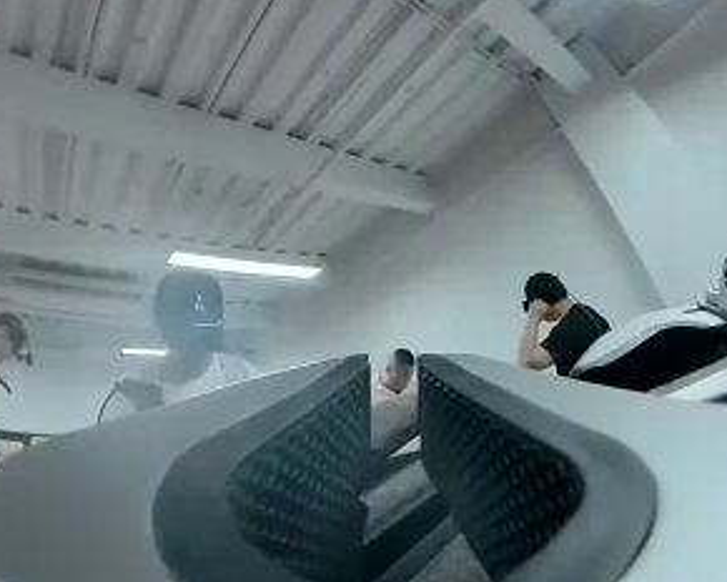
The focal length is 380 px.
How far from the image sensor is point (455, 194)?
2999 mm

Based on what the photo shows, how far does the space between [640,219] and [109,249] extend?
3.924 m

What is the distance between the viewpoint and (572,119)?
2081mm

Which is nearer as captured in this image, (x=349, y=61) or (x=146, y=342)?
(x=349, y=61)

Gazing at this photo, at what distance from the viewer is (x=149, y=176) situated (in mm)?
2466

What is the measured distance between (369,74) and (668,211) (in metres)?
1.957

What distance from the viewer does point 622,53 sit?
5.999ft

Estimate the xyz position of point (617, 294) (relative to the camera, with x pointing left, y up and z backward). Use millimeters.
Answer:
(-1615, -113, -2194)

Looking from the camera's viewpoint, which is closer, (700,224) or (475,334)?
(700,224)

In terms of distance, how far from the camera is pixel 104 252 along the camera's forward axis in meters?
2.943

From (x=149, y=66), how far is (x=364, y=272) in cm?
267.5

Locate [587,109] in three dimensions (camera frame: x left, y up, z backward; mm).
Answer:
(-1473, 1102, -1998)

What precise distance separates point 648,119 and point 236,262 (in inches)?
115.12

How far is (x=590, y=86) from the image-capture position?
196.2 cm

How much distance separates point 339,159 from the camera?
2588mm

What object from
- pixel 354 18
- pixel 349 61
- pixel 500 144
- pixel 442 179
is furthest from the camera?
pixel 442 179

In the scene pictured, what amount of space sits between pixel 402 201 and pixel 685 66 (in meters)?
2.264

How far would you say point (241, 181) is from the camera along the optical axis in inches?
107.27

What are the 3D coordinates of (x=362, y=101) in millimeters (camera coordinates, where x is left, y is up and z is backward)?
(24, 1185, -2184)

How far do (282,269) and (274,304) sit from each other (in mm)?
2159

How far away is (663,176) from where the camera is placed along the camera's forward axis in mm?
1744

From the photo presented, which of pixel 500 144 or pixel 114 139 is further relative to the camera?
pixel 500 144

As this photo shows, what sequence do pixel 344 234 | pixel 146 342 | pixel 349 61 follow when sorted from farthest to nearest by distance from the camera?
pixel 146 342
pixel 344 234
pixel 349 61
